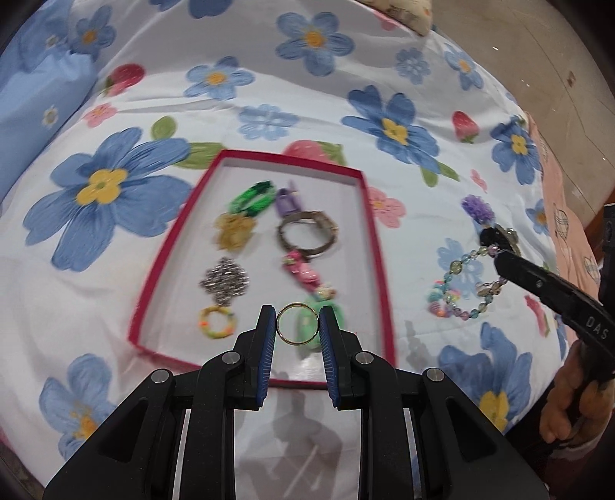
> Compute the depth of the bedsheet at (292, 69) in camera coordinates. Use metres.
~0.404 m.
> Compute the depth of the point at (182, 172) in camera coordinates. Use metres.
~0.284 m.
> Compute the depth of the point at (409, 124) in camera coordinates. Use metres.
~0.513 m.
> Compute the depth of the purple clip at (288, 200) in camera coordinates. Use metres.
~0.285 m.
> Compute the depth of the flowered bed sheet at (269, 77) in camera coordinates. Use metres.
~0.409 m.
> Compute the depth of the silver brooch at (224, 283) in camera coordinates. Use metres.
~0.214 m.
